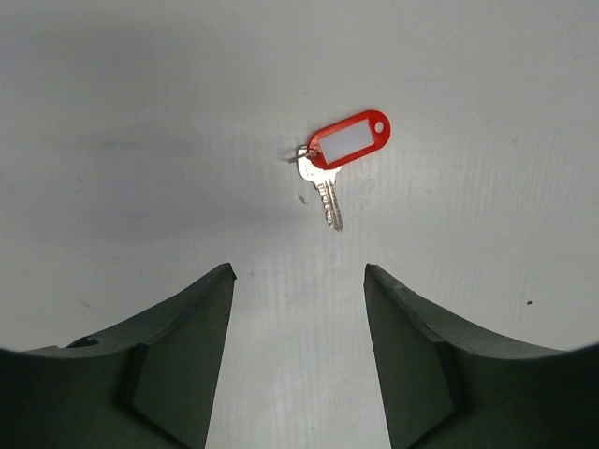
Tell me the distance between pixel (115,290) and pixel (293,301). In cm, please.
9.8
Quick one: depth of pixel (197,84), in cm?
18.0
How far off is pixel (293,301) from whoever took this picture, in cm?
21.9
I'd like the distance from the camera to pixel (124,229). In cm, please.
19.0
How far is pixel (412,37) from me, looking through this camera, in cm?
19.5
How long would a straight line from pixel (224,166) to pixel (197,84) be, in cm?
4.2
